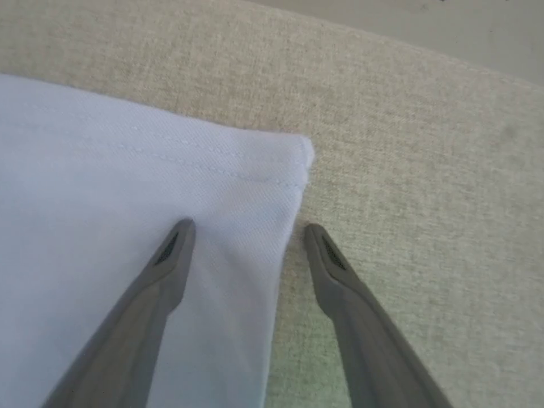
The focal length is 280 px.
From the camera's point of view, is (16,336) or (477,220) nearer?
(16,336)

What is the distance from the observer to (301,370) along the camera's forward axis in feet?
0.344

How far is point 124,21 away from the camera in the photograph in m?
0.112

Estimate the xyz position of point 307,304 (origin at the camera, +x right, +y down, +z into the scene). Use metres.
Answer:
(0.013, 0.037, 0.107)

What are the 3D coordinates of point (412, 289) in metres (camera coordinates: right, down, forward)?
(0.055, 0.034, 0.117)

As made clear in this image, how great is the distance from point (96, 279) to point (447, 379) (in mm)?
145

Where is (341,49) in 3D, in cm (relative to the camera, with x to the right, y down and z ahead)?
(3.1, -6.8, 12.6)

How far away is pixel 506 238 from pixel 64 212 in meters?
0.186

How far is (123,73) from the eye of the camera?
110mm

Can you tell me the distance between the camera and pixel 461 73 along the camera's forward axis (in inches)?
5.44

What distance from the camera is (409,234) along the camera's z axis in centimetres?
11.9

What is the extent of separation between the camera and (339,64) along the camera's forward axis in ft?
0.408

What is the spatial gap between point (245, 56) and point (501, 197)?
0.127 m

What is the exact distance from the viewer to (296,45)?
4.82 inches

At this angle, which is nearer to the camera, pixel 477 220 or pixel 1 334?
pixel 1 334

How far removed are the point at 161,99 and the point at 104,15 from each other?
4.7 cm

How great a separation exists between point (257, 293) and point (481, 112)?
0.130m

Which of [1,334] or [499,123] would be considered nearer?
[1,334]

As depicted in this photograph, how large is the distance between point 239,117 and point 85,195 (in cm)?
6.9

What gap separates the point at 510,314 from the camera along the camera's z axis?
0.420ft

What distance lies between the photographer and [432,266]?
0.120 meters
